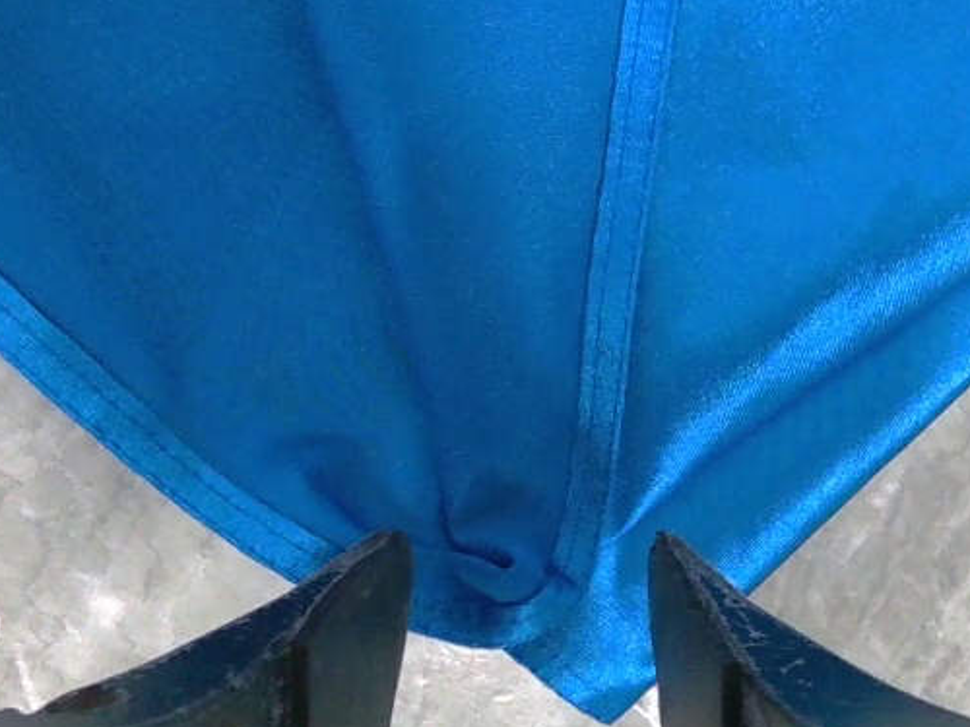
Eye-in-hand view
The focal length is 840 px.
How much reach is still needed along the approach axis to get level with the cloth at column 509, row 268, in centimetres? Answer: 3.9 cm
